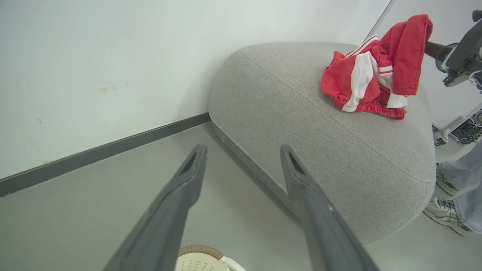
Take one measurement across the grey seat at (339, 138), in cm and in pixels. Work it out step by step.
Real span ≈ 52.7 cm
Endpoints: (221, 66), (431, 195)
Span in pixels = √((431 − 221)² + (195 − 66)²) = 246 px
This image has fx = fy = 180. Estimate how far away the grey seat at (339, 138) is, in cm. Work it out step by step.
Depth = focal length × real span ÷ span in pixels = 180 × 52.7 ÷ 246 = 38.6 cm
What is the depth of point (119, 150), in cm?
49.8
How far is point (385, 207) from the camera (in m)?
0.332
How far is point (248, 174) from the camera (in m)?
0.600
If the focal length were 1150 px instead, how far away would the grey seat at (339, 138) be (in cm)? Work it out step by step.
Depth = focal length × real span ÷ span in pixels = 1150 × 52.7 ÷ 246 = 246.4 cm
